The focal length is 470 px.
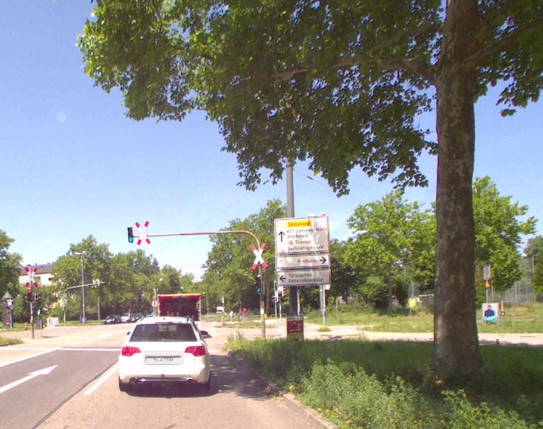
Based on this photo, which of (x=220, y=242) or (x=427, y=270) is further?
(x=220, y=242)

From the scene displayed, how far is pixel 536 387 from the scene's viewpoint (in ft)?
25.6

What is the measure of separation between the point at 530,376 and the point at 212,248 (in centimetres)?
6184

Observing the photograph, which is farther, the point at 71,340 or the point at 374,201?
the point at 374,201

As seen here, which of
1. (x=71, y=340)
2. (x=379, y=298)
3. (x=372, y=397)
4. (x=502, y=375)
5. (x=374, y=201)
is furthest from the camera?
(x=379, y=298)

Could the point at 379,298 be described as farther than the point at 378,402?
Yes

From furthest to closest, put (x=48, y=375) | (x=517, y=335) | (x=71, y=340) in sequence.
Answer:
(x=71, y=340) > (x=517, y=335) > (x=48, y=375)

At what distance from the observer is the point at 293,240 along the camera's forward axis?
18.8m

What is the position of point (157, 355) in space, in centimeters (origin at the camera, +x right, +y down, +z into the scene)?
(-191, 232, 752)

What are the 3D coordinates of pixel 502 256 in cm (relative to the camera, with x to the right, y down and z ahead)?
(1780, 379, 4376)

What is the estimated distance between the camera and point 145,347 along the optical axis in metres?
7.61

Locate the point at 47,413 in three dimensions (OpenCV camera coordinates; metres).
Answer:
(-3.28, 2.85, 6.05)

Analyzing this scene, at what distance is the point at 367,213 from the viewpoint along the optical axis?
5815 cm

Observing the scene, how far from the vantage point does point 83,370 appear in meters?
10.9

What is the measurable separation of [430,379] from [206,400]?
3440 millimetres

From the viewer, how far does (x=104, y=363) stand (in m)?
12.5

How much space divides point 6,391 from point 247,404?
481 centimetres

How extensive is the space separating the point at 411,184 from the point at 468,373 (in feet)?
14.5

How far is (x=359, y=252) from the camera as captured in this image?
55.2 meters

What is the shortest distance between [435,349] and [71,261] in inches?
2758

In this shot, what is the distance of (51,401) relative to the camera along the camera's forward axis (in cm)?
677

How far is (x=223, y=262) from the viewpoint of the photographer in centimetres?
7190

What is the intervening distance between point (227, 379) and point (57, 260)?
233 ft
